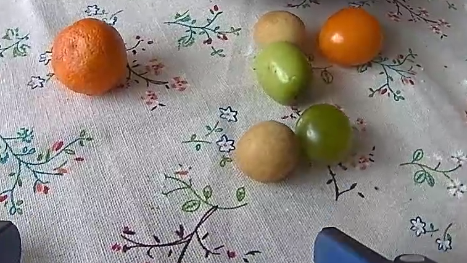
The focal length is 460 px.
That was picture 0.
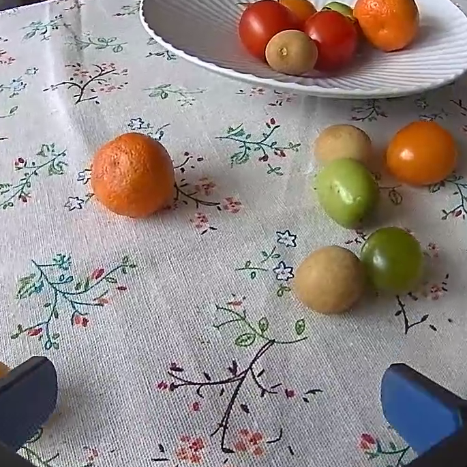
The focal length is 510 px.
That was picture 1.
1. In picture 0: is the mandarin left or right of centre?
Left.
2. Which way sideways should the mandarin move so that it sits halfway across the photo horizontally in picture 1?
Right.
